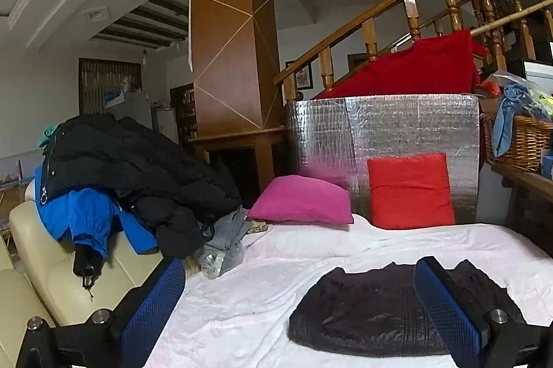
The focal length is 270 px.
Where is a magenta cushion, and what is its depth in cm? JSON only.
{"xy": [292, 198], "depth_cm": 102.3}
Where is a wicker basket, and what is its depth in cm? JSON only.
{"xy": [520, 158], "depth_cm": 76.8}
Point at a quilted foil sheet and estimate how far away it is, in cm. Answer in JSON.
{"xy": [336, 134], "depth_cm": 134.3}
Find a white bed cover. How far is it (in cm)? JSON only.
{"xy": [223, 351], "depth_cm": 50.4}
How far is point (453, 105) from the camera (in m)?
1.122
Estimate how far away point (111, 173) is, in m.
0.633
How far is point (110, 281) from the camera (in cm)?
57.0
